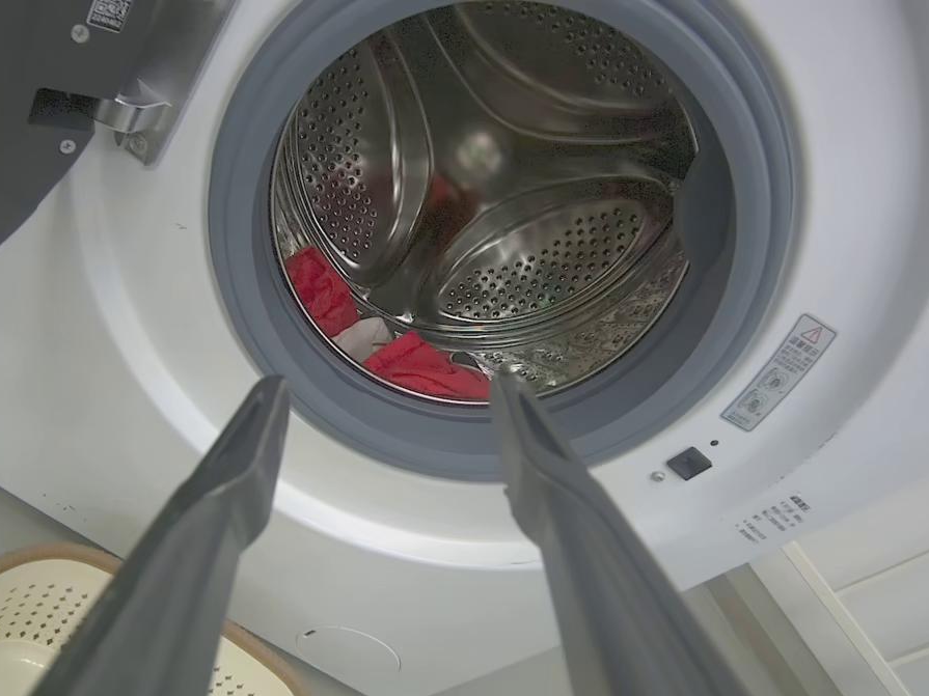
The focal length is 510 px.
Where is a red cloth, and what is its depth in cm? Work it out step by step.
Pixel: (322, 291)
Edge pixels: (297, 253), (347, 328)
Apparent span = √((347 − 297)² + (328 − 253)²) = 90 px
Actual span ≈ 10.2 cm
Depth = focal length × actual span / apparent span = 510 × 10.2 / 90 = 57.8 cm
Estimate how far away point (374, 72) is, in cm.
61.1
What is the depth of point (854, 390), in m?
0.299
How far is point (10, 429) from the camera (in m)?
0.430
